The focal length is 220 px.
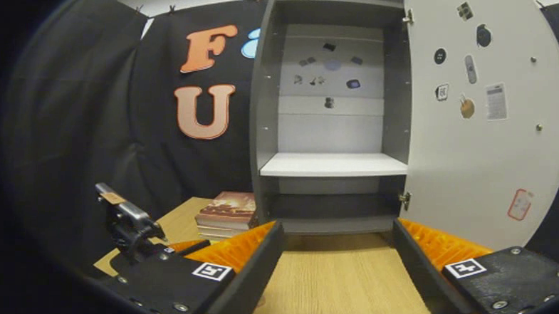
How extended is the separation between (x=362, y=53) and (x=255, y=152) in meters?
0.609

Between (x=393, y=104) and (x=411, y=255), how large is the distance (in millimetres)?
671

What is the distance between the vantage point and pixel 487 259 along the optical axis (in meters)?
0.046

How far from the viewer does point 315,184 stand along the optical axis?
0.833 m

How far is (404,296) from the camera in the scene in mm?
324

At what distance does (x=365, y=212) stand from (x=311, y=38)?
0.754 metres

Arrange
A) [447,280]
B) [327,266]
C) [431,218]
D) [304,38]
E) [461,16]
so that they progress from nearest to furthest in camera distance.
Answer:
[447,280] → [461,16] → [431,218] → [327,266] → [304,38]

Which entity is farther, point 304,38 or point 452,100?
point 304,38

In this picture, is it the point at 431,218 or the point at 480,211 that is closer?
the point at 480,211

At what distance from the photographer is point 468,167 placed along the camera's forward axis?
0.251m

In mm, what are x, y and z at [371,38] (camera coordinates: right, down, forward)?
(334, -540, 677)

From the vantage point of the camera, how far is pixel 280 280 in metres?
0.465

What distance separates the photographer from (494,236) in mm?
163

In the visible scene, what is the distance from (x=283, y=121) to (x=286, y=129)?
0.038 metres

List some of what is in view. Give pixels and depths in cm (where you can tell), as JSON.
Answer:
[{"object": "cabinet", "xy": [334, 123], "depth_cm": 78.8}, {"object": "books", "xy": [228, 210]}]

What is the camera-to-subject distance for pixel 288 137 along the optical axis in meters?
0.821

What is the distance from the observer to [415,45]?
39.4 cm

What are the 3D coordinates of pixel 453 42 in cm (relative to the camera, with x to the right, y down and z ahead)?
(30.4, -24.8, 24.0)
